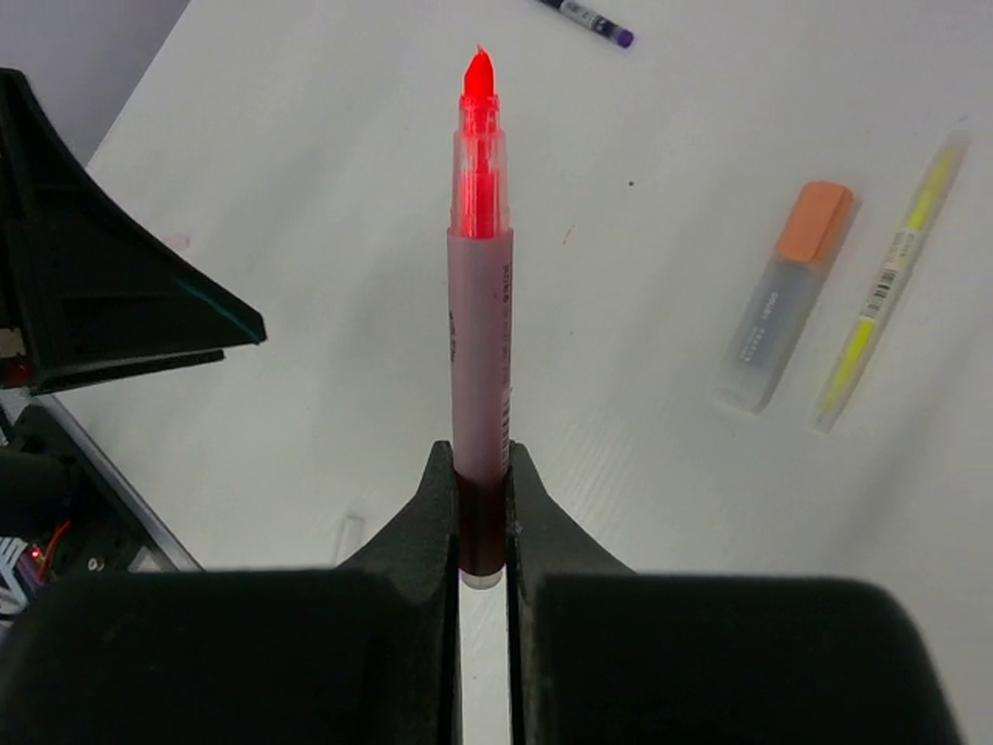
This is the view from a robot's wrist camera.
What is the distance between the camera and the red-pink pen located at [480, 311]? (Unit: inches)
approx. 4.0in
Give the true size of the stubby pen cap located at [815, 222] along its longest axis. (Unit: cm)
approx. 4.2cm
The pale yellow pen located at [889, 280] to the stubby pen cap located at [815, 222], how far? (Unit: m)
approx. 0.042m
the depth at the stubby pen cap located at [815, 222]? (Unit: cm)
approx. 28.4cm
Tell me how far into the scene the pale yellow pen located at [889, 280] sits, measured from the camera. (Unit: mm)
approx. 274mm
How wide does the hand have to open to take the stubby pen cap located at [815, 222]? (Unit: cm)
approx. 2.4cm
